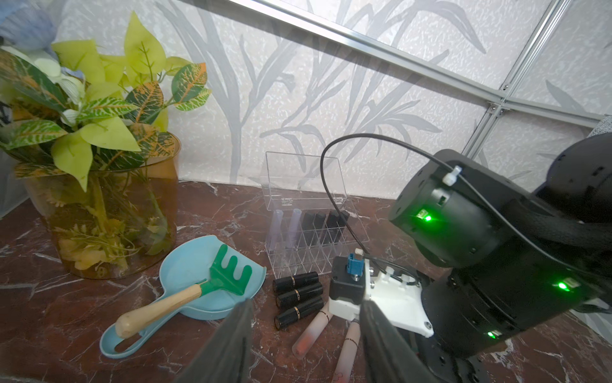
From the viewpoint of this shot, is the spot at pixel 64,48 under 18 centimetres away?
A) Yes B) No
B
